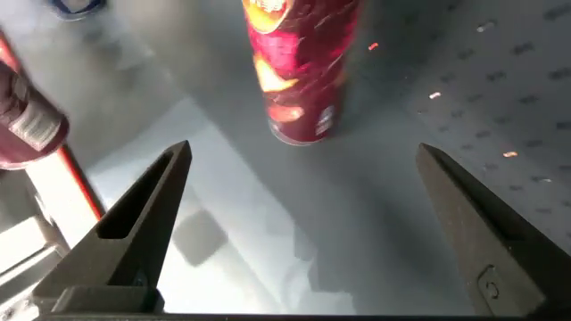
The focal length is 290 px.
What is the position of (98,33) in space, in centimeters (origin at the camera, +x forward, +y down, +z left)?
(35.8, -15.7, 23.0)

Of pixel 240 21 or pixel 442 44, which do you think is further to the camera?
pixel 240 21

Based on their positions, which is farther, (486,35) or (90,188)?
(90,188)

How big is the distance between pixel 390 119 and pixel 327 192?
0.100 m

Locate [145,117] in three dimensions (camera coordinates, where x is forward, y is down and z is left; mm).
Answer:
(312, -46, 149)

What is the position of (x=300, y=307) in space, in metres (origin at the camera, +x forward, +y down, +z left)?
(0.240, 0.122, -0.013)

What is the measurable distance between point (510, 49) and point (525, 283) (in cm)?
17.0

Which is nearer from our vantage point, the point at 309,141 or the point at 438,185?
the point at 438,185

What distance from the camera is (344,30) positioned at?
0.562ft

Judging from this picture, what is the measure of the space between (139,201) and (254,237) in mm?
180

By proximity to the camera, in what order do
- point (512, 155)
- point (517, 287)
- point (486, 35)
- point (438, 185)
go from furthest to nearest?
point (512, 155), point (486, 35), point (438, 185), point (517, 287)

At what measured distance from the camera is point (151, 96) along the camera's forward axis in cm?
32.1

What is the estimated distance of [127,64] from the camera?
13.34 inches

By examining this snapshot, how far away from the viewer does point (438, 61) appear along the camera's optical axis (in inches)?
8.93

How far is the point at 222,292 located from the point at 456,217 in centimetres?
20.9

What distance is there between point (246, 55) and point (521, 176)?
0.289 m

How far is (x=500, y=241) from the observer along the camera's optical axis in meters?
0.074

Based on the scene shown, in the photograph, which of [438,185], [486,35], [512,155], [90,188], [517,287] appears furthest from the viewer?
[90,188]

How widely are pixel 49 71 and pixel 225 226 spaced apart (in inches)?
11.26

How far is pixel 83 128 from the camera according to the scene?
0.311 m

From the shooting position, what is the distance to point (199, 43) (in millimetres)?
345

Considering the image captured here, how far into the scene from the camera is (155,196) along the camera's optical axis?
0.291ft

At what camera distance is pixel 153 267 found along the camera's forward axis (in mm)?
86
